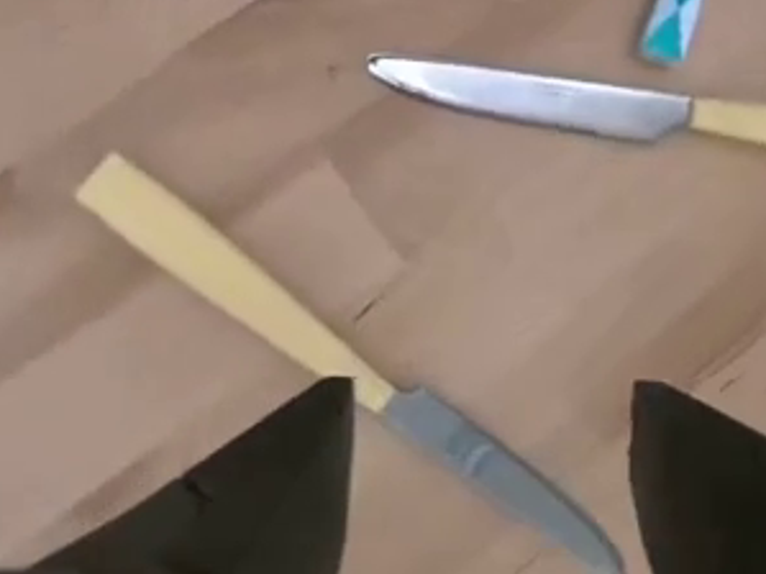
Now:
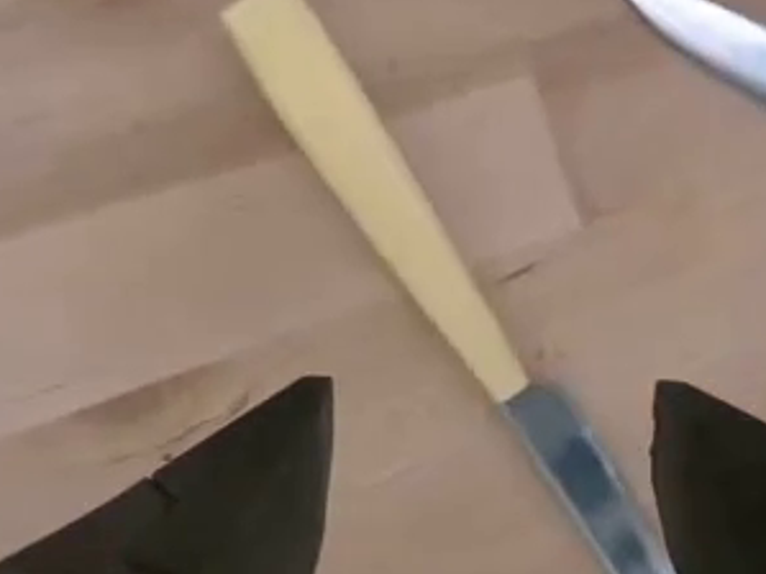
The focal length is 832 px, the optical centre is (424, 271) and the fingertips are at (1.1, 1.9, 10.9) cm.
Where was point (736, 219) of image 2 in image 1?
[522, 216]
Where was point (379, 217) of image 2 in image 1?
[243, 304]
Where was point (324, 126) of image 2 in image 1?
[178, 251]
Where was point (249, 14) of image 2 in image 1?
[96, 188]
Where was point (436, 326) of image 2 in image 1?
[312, 371]
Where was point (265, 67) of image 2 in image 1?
[120, 222]
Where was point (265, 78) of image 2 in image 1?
[123, 230]
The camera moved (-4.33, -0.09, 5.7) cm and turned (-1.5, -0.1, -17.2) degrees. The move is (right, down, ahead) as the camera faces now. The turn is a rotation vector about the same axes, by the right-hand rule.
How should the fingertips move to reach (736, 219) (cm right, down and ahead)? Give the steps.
Same point in image 1: (522, 216)
Lens distortion: small
Corrected for the turn = (522, 216) rotated by (1.5, 0.1, 17.2) degrees = (539, 226)
Shift in x = 539 - 736 = -197 px
Pixels from centre = 539 - 424 = 115 px
Depth = (focal length * move right - pixels from centre * move ahead) / shift = (832 * (-4.33) - 115 * 5.7) / (-197) = (-3602.56 - 655.5) / (-197) = -4258.06 / (-197) = 21.6 cm
Right of the camera = (x - centre x) * depth / focal length = (736 - 424) * 21.6 / 832 = 8.1 cm
Down from the camera = (y - centre y) * depth / focal length = (219 - 271) * 21.6 / 832 = -1.4 cm
Offset = (right, down, depth) - fingertips = (8.1, -1.4, 21.6) - (1.1, 1.9, 10.9) = (7.0, -3.3, 10.7) cm
Is that point where the fingertips would close? no
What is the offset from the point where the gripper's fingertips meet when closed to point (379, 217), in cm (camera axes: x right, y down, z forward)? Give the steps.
Same point in image 1: (243, 304)
Lens distortion: small
Corrected for the turn = (243, 304) rotated by (1.5, 0.1, 17.2) degrees = (246, 228)
Shift in x = 246 - 379 = -133 px
Pixels from centre = 246 - 424 = -178 px
Depth = (focal length * move right - pixels from centre * move ahead) / shift = (832 * (-4.33) - (-178) * 5.7) / (-133) = (-3602.56 - (-1014.6)) / (-133) = -2587.96 / (-133) = 19.5 cm
Right of the camera = (x - centre x) * depth / focal length = (379 - 424) * 19.5 / 832 = -1.1 cm
Down from the camera = (y - centre y) * depth / focal length = (217 - 271) * 19.5 / 832 = -1.3 cm
Offset = (right, down, depth) - fingertips = (-1.1, -1.3, 19.5) - (1.1, 1.9, 10.9) = (-2.2, -3.2, 8.6) cm
Is that point where the fingertips would close? no
